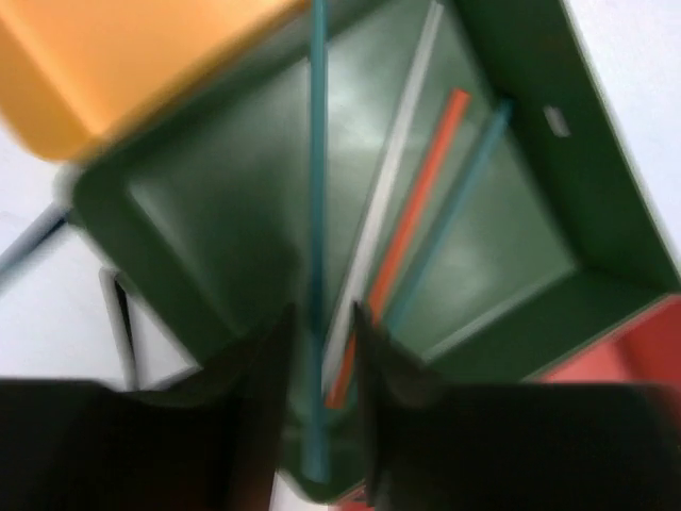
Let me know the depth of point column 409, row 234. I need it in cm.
That's 22.8 centimeters.

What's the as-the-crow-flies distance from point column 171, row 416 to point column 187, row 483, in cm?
Somewhere around 1.9 centimeters.

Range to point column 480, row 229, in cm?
Estimated at 23.3 centimeters.

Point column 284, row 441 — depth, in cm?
It's roughly 21.3 centimeters from the lens.

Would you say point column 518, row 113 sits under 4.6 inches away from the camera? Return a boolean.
false

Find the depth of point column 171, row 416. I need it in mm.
48 millimeters from the camera.

